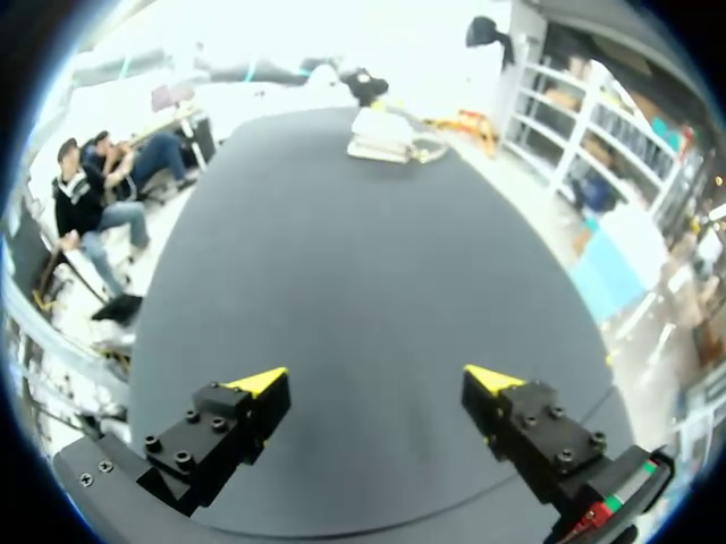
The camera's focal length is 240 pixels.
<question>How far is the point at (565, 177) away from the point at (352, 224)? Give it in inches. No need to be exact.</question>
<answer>132 inches</answer>
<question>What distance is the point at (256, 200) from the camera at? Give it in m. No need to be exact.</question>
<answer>0.38 metres</answer>
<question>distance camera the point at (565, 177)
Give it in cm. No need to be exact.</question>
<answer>218 centimetres</answer>
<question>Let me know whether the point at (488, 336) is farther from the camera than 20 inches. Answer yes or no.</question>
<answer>No</answer>
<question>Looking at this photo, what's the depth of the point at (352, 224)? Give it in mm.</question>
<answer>351 millimetres</answer>
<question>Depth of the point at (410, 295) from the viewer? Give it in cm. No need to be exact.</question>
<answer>28 centimetres</answer>
